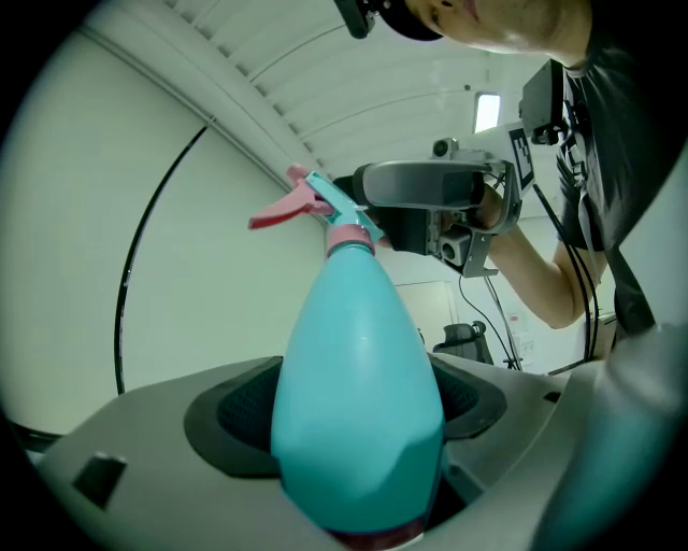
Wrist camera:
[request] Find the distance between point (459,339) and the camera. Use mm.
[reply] About 1214 mm from the camera.
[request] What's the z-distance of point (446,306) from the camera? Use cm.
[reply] Somewhere near 201.5 cm.
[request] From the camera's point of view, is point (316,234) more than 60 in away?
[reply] Yep.
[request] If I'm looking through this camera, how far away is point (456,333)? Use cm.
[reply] Approximately 122.7 cm.
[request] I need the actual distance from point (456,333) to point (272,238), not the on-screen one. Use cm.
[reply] They're about 184.0 cm apart.
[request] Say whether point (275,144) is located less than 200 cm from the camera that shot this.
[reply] Yep.
